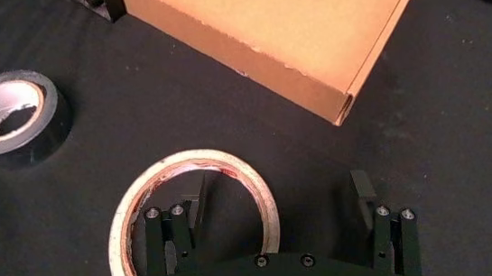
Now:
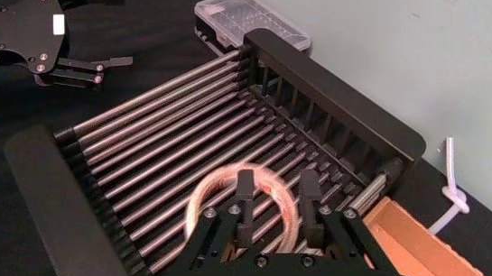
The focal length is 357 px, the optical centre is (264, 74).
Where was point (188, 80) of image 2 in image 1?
out of view
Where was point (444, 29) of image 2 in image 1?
out of view
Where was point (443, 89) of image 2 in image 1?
out of view
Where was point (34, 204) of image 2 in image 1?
out of view
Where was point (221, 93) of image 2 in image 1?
out of view
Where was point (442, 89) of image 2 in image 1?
out of view
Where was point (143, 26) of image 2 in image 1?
out of view
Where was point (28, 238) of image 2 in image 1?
out of view
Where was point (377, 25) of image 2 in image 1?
out of view
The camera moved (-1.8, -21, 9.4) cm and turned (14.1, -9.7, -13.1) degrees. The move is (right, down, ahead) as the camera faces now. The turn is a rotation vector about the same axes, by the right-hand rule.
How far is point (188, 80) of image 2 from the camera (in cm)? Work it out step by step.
Match in image 1: out of view, so can't triangulate
Depth: about 35.7 cm
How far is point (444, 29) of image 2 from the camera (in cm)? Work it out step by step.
Match in image 1: out of view, so can't triangulate
Depth: about 32.5 cm
